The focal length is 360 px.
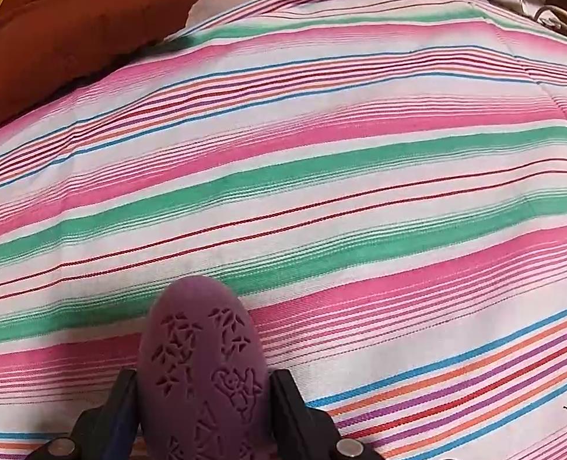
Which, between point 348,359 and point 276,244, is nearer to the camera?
point 348,359

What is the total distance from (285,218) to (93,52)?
16.6cm

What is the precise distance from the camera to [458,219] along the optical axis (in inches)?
5.77

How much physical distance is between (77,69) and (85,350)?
7.20 inches

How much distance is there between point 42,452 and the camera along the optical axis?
0.054 metres

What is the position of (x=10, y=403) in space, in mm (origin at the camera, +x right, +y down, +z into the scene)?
(-114, 73, 106)

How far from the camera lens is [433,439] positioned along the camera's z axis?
0.103m

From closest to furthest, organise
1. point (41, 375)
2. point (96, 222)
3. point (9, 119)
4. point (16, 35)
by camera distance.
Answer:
point (41, 375)
point (96, 222)
point (16, 35)
point (9, 119)

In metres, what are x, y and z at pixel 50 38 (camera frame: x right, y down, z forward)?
(-0.137, -0.132, 0.171)

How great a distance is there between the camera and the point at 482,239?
0.463 feet

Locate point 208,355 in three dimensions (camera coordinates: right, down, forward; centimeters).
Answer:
(-2.1, 3.6, 9.6)

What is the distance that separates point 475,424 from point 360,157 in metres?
0.122

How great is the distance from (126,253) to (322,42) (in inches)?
7.09

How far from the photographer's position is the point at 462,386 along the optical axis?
11.1 cm

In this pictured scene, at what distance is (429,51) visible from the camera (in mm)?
209

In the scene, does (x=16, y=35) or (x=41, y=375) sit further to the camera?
(x=16, y=35)

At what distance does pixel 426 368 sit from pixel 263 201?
93 mm

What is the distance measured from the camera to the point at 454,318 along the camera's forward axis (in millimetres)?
125

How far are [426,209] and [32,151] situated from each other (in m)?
0.222

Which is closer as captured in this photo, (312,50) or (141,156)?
(141,156)

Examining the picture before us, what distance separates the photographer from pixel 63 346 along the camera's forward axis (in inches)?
4.75

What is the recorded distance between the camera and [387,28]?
224mm

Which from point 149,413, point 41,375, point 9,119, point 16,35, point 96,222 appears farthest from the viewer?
point 9,119
